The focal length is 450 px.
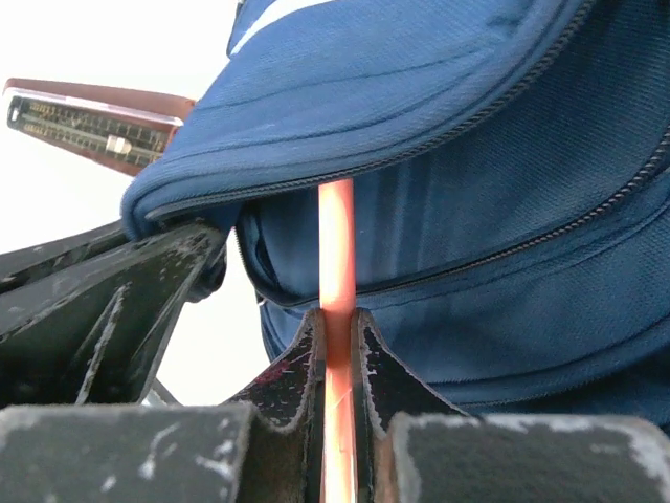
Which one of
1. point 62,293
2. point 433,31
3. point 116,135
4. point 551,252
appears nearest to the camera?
point 433,31

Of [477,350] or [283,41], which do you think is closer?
[283,41]

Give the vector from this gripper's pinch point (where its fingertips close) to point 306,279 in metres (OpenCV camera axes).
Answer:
(-0.016, -0.009, 0.053)

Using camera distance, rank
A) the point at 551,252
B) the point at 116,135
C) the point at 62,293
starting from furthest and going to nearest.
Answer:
1. the point at 116,135
2. the point at 62,293
3. the point at 551,252

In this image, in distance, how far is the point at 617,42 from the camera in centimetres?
10.5

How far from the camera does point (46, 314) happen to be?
0.475 feet

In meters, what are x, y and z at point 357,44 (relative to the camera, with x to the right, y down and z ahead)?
(0.006, -0.052, 0.113)

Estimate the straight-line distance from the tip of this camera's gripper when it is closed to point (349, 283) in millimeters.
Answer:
14

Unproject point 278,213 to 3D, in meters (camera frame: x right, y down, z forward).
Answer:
(-0.025, -0.017, 0.205)

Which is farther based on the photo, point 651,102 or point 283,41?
point 283,41

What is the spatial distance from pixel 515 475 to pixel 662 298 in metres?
0.107

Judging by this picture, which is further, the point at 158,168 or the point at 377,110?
the point at 158,168

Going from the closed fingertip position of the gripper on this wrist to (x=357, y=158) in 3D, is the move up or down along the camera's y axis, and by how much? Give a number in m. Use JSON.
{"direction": "up", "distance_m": 0.043}

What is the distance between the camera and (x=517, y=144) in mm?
126

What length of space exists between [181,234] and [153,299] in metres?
0.028

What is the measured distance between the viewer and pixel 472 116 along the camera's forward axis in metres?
0.095

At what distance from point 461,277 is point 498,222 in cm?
2.3

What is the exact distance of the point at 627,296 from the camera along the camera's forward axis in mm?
116

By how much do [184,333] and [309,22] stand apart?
0.488 metres

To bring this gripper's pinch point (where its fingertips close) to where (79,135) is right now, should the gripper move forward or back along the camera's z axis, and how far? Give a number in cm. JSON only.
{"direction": "forward", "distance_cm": 26.2}

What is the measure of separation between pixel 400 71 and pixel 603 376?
103 millimetres

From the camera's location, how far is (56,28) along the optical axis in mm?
553

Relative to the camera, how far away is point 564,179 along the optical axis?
0.391 ft

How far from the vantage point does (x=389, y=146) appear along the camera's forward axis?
101 millimetres

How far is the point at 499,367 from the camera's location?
0.149 m

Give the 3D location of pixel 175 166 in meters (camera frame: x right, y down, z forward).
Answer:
(-0.047, -0.025, 0.137)
